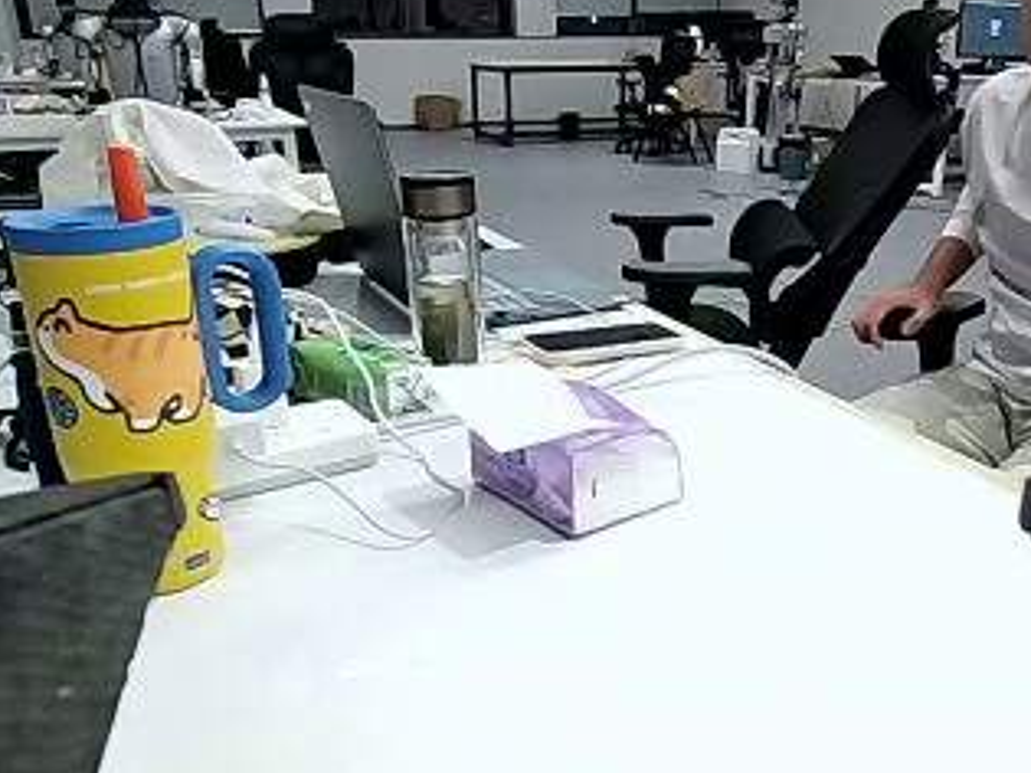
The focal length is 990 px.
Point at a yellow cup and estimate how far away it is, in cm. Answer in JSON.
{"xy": [119, 302], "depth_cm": 47.5}
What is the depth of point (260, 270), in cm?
57.6
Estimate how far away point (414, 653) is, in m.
0.460
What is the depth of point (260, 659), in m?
0.457
